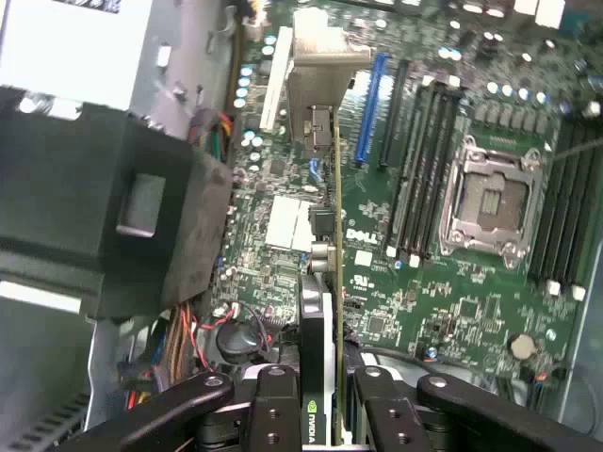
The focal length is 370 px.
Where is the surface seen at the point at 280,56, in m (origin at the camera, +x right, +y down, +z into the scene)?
(-0.019, -0.162, 0.343)

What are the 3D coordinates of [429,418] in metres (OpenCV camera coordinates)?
(0.033, 0.049, 0.095)

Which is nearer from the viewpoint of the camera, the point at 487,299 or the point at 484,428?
the point at 484,428

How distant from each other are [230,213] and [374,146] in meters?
0.148

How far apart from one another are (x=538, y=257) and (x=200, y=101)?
33.9cm

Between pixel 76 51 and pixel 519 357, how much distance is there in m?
0.448

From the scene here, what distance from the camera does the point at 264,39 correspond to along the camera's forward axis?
34.3 centimetres

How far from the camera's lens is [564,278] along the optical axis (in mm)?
324

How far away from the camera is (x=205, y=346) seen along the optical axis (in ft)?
1.130

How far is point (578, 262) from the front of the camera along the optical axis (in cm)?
32.3

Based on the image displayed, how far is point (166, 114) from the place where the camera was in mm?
329

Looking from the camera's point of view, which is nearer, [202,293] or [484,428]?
[484,428]

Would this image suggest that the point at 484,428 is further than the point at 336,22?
No

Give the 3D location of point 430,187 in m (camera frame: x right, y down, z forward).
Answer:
(0.120, -0.039, 0.344)

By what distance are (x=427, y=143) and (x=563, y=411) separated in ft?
0.873

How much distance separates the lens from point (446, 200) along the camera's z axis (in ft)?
1.125

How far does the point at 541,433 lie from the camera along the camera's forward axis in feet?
0.253

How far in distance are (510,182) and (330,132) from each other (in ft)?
0.880

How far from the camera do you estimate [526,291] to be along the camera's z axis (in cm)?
33.2

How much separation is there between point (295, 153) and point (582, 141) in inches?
10.24

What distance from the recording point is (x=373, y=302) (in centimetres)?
34.1
